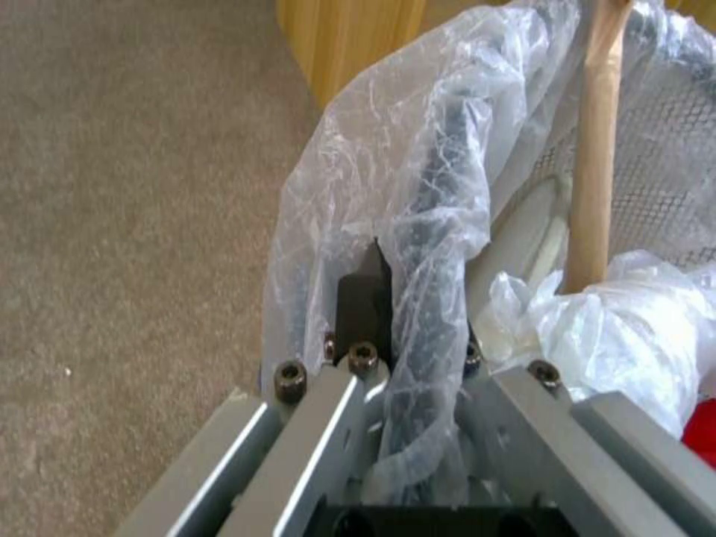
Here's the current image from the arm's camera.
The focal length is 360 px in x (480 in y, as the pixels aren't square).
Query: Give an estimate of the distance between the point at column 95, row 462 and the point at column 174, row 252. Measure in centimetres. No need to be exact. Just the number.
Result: 18
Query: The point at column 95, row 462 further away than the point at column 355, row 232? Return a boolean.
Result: True
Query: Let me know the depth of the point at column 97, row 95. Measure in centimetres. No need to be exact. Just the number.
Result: 52
